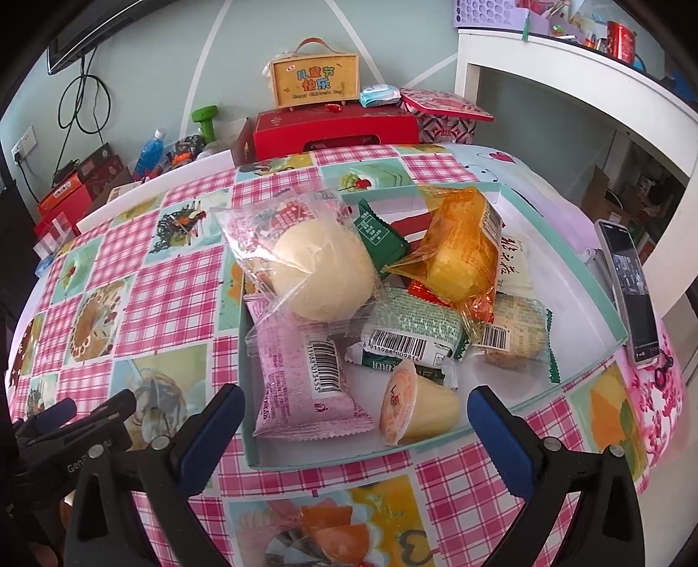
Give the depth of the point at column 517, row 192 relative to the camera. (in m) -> approx. 0.303 metres
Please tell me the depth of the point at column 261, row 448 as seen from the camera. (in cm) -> approx. 14.3 centimetres
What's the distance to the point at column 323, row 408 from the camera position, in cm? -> approx. 13.3 centimetres
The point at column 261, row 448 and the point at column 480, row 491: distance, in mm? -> approx. 139 millimetres
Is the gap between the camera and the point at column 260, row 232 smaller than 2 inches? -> no
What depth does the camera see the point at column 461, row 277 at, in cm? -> approx. 13.4 centimetres
